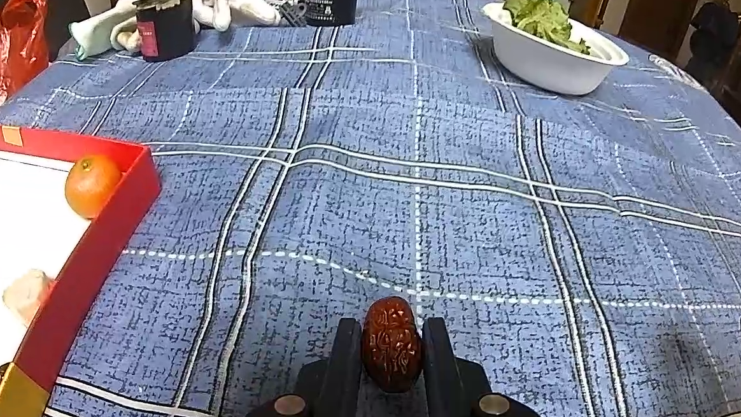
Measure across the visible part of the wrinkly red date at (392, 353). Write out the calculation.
True size ≈ 3.0 cm
Edges: (392, 296), (392, 393)
Apparent size = 393 − 296 = 97 px
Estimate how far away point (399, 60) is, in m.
0.31
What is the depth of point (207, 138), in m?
0.21
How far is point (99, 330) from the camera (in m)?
0.12
